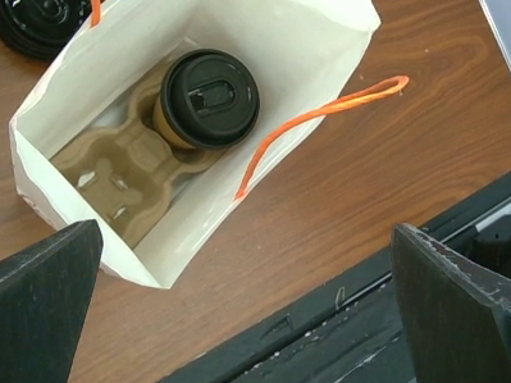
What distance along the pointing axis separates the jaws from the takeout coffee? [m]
0.233
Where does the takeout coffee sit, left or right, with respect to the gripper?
left
